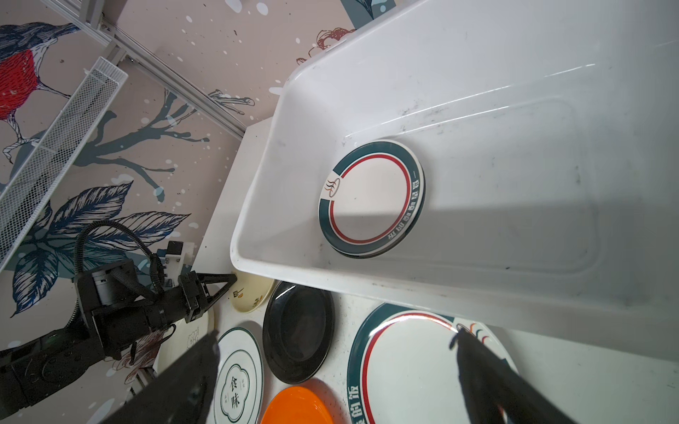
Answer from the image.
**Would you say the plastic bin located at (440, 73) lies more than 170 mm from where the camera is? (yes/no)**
Yes

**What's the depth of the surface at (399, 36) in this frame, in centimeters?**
30.0

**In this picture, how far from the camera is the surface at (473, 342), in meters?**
0.084

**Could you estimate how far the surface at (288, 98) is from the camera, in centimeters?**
39.0

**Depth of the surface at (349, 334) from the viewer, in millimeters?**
327

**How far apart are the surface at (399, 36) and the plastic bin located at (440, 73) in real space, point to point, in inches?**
3.0

